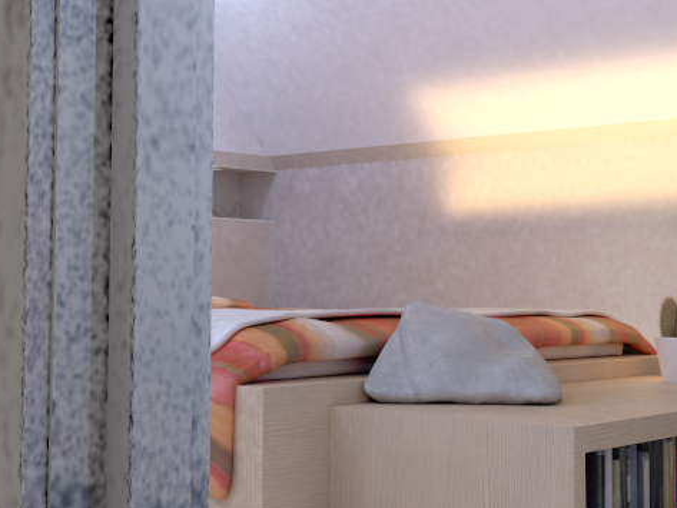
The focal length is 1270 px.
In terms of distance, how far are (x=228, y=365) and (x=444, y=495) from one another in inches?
22.0

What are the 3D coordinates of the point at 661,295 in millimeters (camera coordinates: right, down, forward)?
(1406, 179, 5516)

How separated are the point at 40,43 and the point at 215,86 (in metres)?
5.74

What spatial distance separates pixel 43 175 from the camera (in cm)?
110

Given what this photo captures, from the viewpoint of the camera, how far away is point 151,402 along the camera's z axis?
3.72ft

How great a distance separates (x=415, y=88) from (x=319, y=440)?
3.45m

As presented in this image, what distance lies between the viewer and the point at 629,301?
562 cm

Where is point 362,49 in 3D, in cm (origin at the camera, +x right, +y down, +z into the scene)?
(12, -99, 609)

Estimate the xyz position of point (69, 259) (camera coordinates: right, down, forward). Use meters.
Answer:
(-0.23, 0.00, 1.11)

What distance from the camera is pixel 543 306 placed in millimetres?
5923

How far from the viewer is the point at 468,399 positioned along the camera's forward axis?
295cm

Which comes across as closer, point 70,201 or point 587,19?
point 70,201

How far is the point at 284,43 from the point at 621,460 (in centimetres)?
397

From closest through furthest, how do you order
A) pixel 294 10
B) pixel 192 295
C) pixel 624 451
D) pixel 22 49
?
1. pixel 22 49
2. pixel 192 295
3. pixel 624 451
4. pixel 294 10

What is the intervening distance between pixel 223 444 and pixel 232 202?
454 cm

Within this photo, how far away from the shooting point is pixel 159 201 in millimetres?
1143

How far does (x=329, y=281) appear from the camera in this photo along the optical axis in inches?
268

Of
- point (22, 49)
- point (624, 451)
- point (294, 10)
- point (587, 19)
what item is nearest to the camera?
point (22, 49)

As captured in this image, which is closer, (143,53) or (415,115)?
(143,53)

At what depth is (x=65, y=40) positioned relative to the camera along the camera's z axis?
111 centimetres

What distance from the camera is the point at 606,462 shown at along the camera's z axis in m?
2.72

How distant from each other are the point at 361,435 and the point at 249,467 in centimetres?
26

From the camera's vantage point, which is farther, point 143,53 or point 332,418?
point 332,418
